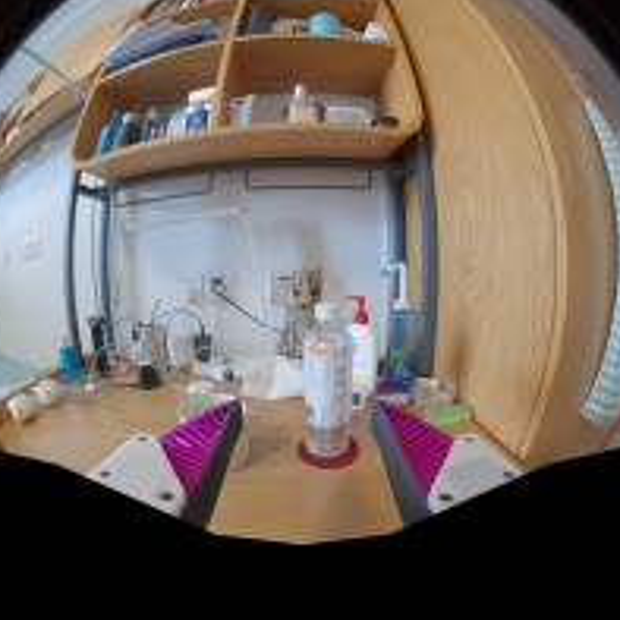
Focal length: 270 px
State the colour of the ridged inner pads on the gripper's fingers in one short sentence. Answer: The ridged pads are magenta.
Find the real distance, not the image one, between the spot at (212,114) and the wooden desk near (265,486). I need it in centimeters. Round it. Answer: 60 cm
I need to know: is the spot at (212,114) over 20 cm from the camera? Reply YES or NO. Answer: YES
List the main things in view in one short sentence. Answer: In view are a wooden desk with shelves above it, several bottles, a mug, a round coaster, tangled cables, wall sockets and the two gripper fingers.
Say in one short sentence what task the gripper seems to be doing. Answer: The gripper seems to be either reaching for a bottle on the desk or has just placed it on a round coaster.
